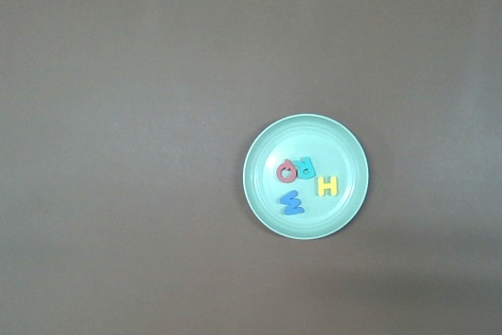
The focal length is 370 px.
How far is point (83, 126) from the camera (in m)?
0.631
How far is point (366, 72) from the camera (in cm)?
58.9
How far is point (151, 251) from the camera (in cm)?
64.6
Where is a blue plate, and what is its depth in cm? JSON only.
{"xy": [306, 167], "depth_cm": 60.5}
